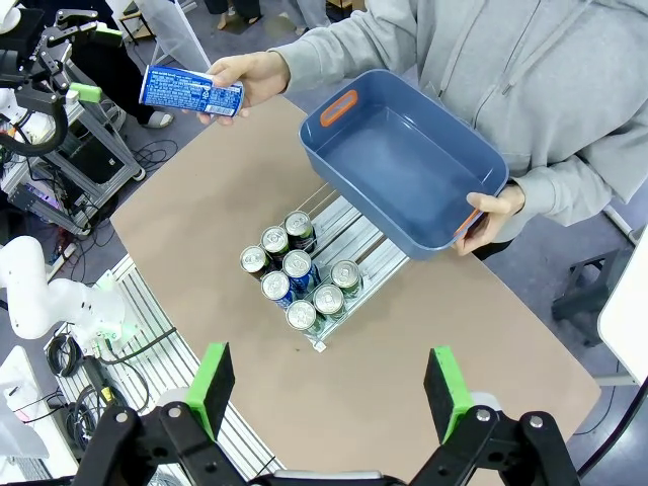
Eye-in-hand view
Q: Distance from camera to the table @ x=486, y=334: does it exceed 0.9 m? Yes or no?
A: No.
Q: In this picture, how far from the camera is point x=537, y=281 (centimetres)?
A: 157.6 cm.
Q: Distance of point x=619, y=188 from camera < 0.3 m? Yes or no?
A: No.
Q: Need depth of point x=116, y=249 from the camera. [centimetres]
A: 189.3 cm.
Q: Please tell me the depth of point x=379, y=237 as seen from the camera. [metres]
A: 0.779 m.
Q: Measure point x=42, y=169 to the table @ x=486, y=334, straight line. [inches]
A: 90.6 in.
